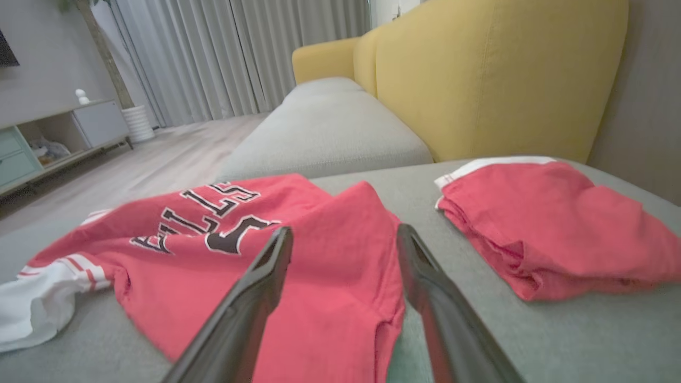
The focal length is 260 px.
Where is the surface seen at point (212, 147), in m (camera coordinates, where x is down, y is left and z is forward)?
(-0.550, 1.086, 2.209)

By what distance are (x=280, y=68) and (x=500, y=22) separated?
3.343 metres

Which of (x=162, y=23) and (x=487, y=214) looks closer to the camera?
(x=487, y=214)

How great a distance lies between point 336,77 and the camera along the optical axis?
245.6 cm

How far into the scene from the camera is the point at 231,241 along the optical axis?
227 mm

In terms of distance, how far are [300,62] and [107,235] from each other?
2829 mm

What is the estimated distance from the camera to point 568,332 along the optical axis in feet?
0.532

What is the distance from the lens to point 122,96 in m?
2.671

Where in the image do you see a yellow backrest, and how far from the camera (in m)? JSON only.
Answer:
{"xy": [479, 69], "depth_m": 0.489}

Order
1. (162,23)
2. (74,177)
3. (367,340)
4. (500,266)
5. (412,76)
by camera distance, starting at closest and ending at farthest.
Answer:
(367,340), (500,266), (412,76), (74,177), (162,23)

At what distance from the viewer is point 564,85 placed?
1.553 ft

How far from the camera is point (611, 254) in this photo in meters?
0.176

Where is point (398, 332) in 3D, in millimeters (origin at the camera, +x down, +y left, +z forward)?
(81, -39, 174)

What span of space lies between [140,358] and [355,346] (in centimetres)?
15.5

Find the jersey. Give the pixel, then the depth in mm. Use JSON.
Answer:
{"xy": [320, 255], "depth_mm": 212}

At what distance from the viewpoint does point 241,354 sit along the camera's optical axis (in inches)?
2.45

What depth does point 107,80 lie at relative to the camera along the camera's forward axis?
8.953 ft

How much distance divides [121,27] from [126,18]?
119 millimetres

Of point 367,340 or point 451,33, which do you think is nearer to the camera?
point 367,340
